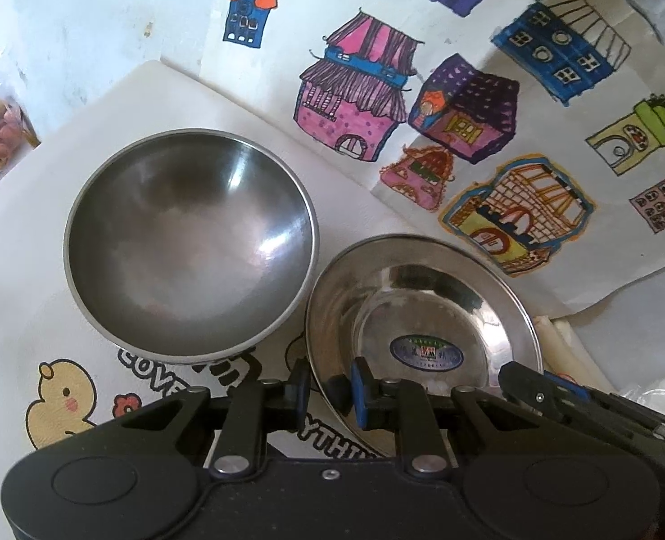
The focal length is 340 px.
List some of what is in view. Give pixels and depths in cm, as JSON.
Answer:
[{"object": "deep steel bowl", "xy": [188, 254], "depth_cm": 17.0}, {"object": "shiny steel plate", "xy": [422, 308], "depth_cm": 21.5}]

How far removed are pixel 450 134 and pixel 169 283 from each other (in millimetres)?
192

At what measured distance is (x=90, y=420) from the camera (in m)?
0.138

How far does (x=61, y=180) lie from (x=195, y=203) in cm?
12.7

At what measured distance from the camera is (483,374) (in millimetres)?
193

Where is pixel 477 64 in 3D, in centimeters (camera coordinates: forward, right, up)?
(15.4, 8.3, 11.9)

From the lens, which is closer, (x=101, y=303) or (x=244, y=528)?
(x=244, y=528)

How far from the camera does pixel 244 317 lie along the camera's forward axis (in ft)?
0.504

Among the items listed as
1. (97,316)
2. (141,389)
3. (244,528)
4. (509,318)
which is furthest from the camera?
(509,318)

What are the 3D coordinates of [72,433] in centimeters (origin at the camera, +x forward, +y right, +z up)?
(13.0, -14.7, -9.0)

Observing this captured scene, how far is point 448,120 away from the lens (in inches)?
7.54

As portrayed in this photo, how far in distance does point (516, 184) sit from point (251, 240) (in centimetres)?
17.5

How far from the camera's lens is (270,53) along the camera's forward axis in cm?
21.3

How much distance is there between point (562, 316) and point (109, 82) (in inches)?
22.57

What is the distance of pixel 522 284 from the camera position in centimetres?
24.9

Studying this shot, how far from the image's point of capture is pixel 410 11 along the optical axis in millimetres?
148

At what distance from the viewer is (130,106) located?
225 mm

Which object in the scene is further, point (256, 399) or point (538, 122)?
point (538, 122)
